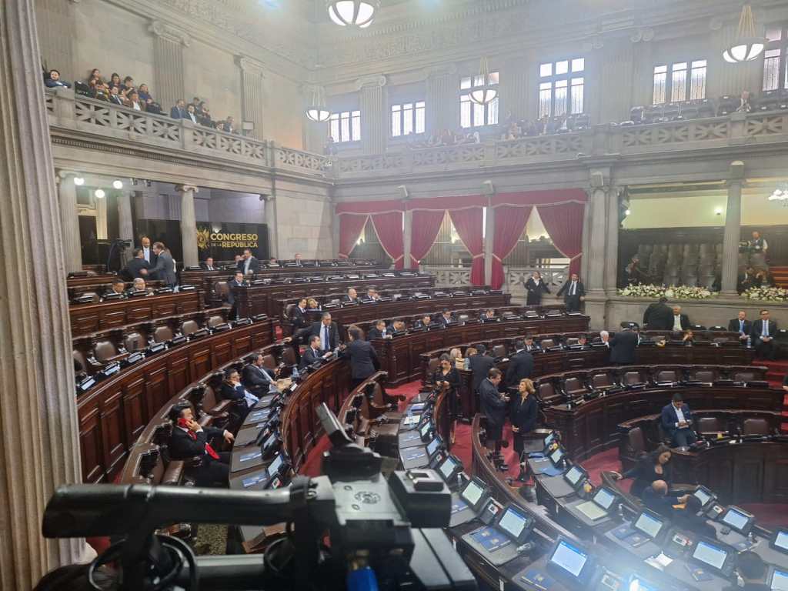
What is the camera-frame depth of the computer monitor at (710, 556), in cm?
429.3
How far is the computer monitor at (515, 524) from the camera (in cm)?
401.6
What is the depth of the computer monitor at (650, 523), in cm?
462.1
